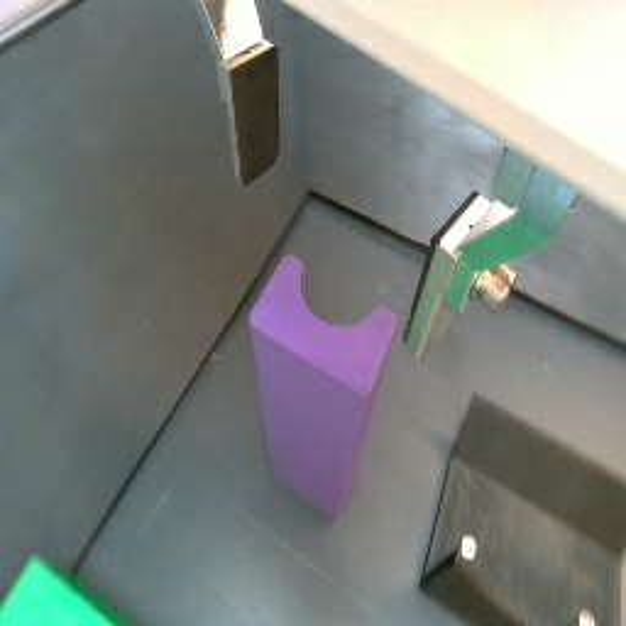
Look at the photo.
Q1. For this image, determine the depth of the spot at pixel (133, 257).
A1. Approximately 0.291 meters

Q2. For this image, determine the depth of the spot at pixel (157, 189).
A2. Approximately 0.307 meters

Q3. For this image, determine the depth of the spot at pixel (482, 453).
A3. Approximately 0.284 meters

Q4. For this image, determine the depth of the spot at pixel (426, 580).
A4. Approximately 0.246 meters

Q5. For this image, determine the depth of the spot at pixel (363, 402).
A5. Approximately 0.160 meters

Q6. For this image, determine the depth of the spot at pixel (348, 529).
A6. Approximately 0.275 meters

